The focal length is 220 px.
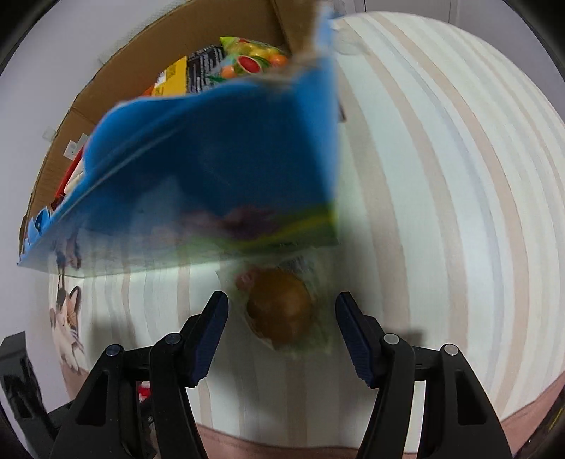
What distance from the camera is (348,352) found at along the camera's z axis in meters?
0.105

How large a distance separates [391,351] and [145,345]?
7.48 inches

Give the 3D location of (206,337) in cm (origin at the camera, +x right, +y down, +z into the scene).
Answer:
(-3.0, 3.9, 7.8)

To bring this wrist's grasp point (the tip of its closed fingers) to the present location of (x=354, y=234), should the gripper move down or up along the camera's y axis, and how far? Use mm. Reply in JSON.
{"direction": "up", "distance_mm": 39}

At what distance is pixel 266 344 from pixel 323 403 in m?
0.052

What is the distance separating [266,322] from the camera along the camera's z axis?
0.110 meters

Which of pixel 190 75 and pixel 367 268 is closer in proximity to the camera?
pixel 367 268

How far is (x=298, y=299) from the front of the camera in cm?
11.0

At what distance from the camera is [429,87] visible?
0.326 feet

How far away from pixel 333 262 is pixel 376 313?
37 mm

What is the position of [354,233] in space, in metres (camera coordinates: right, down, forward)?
(0.040, -0.003, 0.113)

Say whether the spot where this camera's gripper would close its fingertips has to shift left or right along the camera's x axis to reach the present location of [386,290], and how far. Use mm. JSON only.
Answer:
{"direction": "right", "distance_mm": 53}

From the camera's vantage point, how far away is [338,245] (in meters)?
0.115

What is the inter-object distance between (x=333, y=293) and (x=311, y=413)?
8.1 cm

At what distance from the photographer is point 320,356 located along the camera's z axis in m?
0.110

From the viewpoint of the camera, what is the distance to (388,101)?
110 mm

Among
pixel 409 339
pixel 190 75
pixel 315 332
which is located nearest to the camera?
pixel 409 339

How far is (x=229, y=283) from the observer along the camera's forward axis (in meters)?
0.133

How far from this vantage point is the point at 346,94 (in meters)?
0.122

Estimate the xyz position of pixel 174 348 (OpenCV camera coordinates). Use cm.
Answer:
(-3.8, 3.9, 6.4)

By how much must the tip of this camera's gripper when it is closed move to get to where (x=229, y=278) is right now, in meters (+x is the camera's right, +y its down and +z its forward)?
(-0.033, -0.012, 0.004)

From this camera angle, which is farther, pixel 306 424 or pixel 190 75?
pixel 190 75

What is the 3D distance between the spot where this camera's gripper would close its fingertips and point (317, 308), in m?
0.024

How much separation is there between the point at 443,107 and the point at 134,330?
308mm

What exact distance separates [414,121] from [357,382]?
160 millimetres

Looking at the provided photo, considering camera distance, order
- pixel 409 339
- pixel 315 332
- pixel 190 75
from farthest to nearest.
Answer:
pixel 190 75
pixel 315 332
pixel 409 339

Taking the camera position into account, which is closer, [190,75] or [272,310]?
[272,310]
